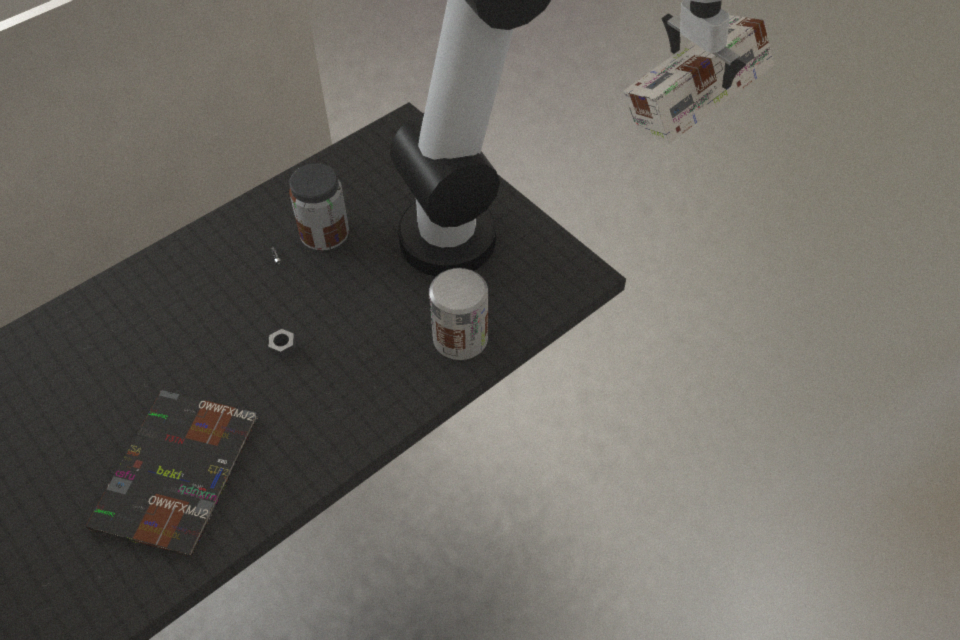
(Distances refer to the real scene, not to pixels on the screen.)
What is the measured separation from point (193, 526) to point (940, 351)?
67.90 inches

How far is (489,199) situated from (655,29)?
1.806 meters

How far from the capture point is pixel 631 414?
6.574 feet

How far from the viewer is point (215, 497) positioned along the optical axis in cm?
110.2

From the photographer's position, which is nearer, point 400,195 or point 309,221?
point 309,221

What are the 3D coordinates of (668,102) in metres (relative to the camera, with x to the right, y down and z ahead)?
(0.264, -0.304, 1.291)

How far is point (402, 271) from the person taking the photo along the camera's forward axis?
1.320m

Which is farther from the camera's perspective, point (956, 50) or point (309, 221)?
point (956, 50)

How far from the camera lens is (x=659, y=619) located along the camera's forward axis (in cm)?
173.9

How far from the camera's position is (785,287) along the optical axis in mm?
2210

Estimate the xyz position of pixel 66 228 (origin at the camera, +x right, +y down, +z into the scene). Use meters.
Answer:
(-0.726, -0.161, 1.621)

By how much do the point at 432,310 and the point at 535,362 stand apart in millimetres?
940

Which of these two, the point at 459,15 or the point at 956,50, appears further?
the point at 956,50

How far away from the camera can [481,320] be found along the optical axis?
117.5 cm

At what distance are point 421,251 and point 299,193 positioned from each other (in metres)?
0.185

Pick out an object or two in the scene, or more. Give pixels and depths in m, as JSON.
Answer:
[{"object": "box", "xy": [696, 82], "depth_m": 1.304}, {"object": "can", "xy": [459, 313], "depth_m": 1.141}]

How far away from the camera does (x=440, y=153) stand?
1.168 meters

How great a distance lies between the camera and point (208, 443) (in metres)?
1.145
